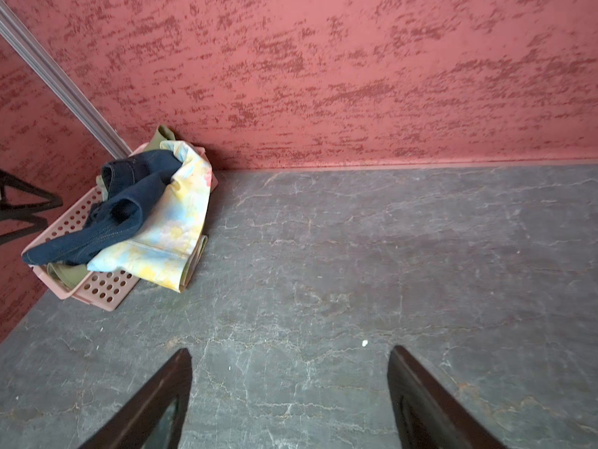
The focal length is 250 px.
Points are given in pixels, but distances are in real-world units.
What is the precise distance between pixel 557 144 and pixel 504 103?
4.16 inches

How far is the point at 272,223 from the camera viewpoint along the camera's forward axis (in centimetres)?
45.2

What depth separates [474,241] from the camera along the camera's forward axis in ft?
1.092

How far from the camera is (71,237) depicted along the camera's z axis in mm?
412

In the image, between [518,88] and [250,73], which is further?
[250,73]

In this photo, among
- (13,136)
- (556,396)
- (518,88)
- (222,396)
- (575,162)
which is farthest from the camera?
(13,136)

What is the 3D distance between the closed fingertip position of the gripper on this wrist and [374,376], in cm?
22.3

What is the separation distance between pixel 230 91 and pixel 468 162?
42.1cm

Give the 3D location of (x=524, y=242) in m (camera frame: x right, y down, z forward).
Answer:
(0.268, 0.019, 0.315)

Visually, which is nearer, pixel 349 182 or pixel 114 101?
pixel 349 182

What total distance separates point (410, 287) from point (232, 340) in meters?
0.241

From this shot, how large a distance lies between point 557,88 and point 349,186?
11.03 inches

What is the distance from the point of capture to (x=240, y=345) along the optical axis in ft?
1.096

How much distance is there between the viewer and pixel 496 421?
233mm

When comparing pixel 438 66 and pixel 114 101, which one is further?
pixel 114 101

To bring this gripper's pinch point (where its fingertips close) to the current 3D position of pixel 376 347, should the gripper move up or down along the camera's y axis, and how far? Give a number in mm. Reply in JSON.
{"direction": "down", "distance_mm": 81}

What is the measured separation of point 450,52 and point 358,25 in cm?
12.0

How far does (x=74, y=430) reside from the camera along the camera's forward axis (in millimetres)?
325

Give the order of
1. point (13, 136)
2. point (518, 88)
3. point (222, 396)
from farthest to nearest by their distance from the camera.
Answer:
point (13, 136), point (518, 88), point (222, 396)

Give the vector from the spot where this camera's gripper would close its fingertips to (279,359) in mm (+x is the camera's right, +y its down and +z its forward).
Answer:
(-18, 106, 215)

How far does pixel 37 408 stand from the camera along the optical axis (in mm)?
359

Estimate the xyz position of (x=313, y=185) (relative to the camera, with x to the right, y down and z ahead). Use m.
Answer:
(0.027, -0.071, 0.480)

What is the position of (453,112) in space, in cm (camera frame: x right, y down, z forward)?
(22.5, -15.4, 37.7)

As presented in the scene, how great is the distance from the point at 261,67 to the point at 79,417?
54.7 centimetres

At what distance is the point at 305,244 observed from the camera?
0.402 m

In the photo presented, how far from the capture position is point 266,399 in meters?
0.289

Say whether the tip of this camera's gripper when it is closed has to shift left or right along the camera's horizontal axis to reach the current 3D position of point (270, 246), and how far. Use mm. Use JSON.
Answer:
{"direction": "left", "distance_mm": 43}
